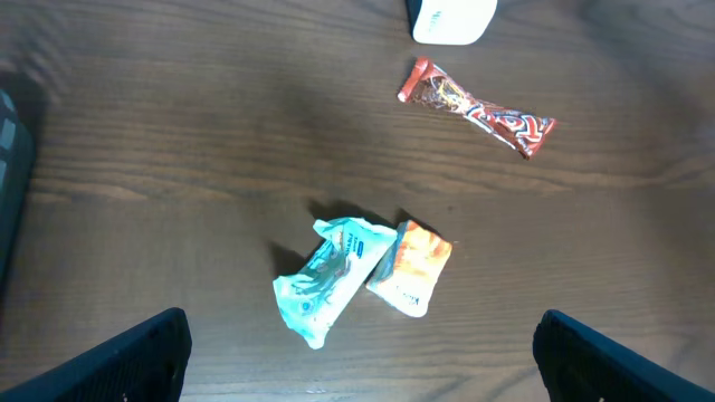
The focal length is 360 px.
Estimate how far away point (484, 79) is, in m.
0.439
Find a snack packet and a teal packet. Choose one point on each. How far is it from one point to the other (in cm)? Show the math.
Snack packet: at (408, 269), depth: about 32.0 cm
Teal packet: at (314, 292), depth: about 29.6 cm
Gap in the image plane: about 8.1 cm
Depth gap = 32.0 - 29.6 = 2.4 cm
Straight-line distance = sqrt(gap in the image plane^2 + depth gap^2) = sqrt(8.1^2 + 2.4^2) = 8.4 cm
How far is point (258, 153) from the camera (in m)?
0.354
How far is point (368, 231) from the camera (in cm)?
32.2
